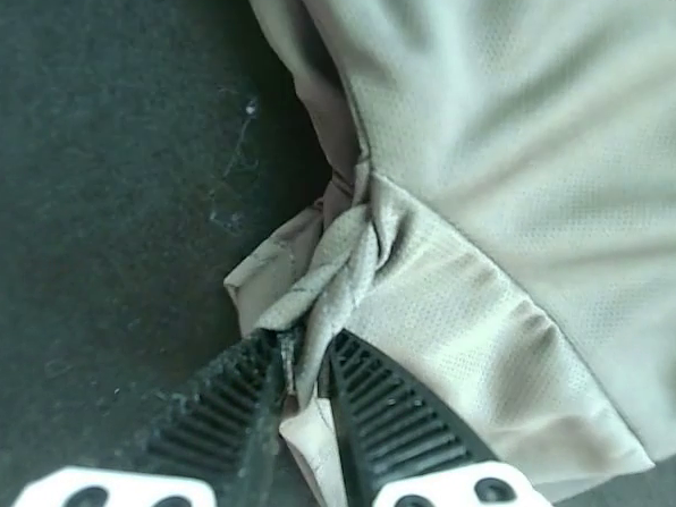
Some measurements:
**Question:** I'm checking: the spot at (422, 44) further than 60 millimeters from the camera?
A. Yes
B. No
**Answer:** A.

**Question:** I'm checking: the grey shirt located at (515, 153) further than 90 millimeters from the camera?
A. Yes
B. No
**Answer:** A.

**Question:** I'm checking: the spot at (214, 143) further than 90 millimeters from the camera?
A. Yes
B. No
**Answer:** A.

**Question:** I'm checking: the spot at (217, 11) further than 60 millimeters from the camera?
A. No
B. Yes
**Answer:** B.

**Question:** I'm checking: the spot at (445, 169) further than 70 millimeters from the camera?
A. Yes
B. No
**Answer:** A.

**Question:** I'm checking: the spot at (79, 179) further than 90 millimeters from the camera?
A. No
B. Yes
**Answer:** B.

